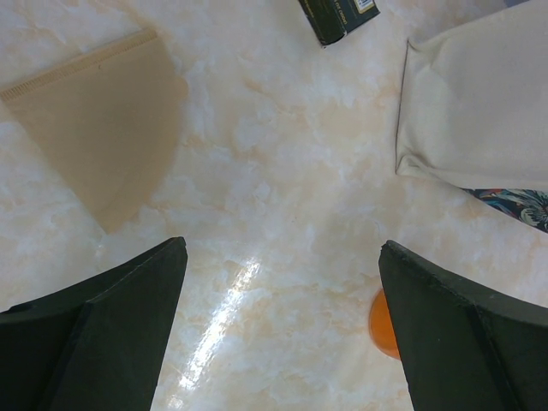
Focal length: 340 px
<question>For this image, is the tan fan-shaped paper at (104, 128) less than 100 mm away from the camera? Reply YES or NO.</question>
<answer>NO.</answer>
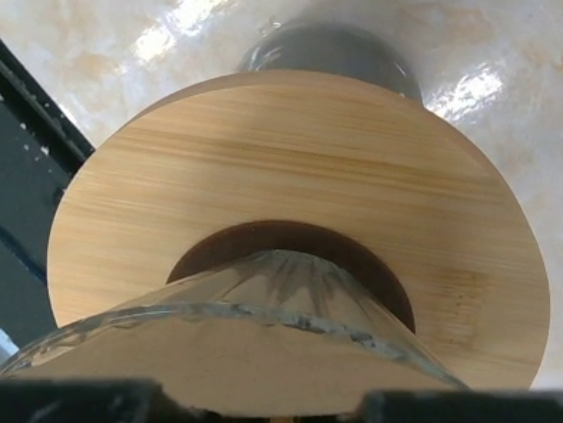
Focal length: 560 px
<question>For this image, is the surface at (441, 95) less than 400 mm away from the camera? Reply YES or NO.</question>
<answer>YES.</answer>
